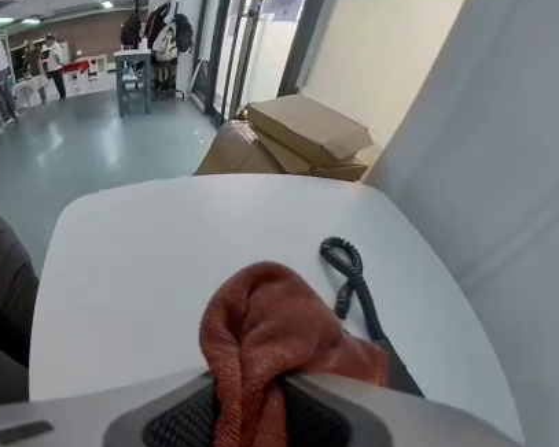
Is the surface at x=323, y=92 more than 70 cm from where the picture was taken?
yep
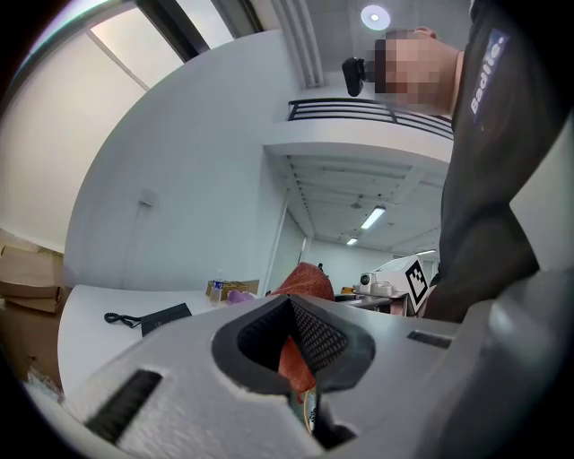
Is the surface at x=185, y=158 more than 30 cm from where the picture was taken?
yep
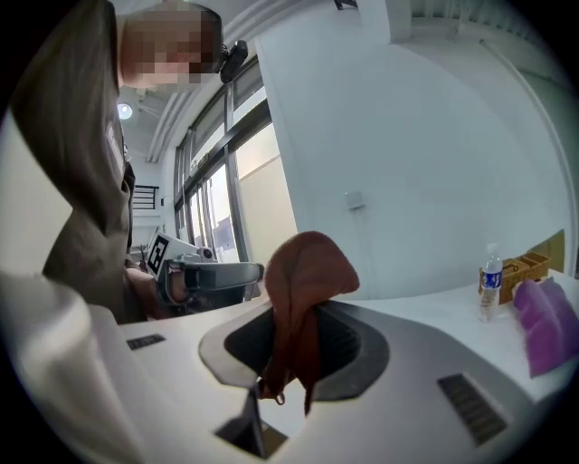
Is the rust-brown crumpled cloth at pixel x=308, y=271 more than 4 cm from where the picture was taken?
yep
